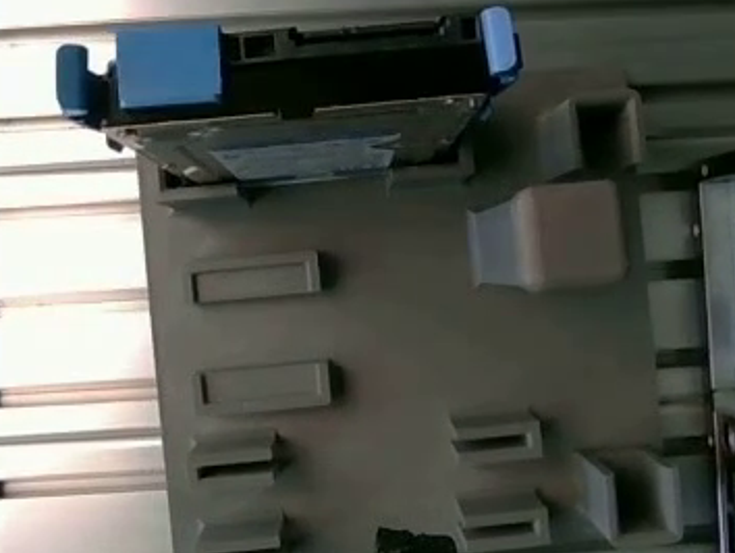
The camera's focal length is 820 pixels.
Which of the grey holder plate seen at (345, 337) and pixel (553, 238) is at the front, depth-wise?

pixel (553, 238)

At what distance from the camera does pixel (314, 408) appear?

35.9cm

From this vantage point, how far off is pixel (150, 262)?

35.6cm

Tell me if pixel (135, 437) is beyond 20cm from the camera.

yes

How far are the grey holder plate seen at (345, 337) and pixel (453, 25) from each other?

17.7cm

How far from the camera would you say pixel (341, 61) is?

20.9cm

